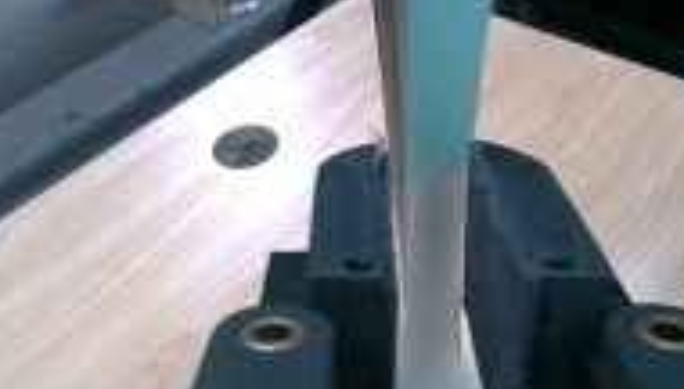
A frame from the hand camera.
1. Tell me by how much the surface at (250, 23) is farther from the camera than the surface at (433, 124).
About 1.827 m
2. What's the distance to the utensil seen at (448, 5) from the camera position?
About 0.085 m
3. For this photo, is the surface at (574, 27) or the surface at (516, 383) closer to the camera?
The surface at (516, 383)
